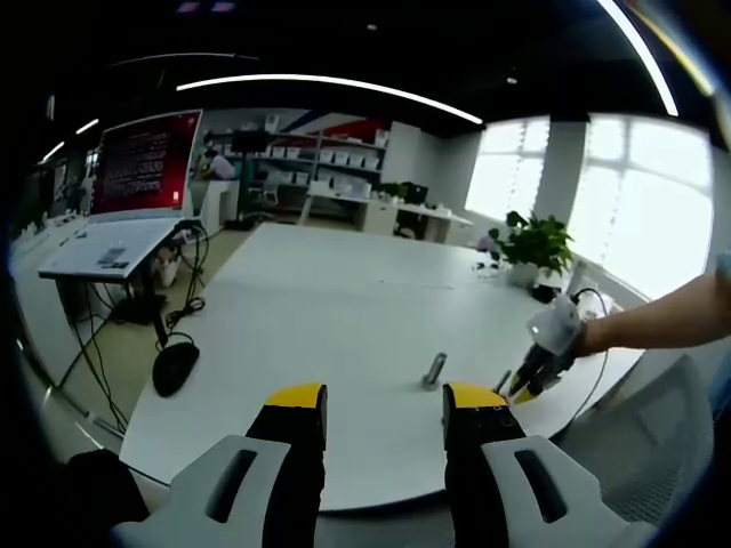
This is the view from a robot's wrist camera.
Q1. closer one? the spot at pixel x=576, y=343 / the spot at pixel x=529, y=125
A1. The spot at pixel x=576, y=343

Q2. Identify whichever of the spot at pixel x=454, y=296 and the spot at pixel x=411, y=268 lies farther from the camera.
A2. The spot at pixel x=411, y=268

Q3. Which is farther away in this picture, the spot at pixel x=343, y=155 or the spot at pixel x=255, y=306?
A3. The spot at pixel x=343, y=155

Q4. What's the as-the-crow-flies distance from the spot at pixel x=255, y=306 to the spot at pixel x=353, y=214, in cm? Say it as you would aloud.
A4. Four hundred ninety-five centimetres

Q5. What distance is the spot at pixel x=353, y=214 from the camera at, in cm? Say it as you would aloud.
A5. Five hundred twenty centimetres

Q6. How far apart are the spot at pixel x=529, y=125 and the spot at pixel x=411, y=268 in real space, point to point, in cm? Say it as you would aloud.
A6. Three hundred sixty-one centimetres

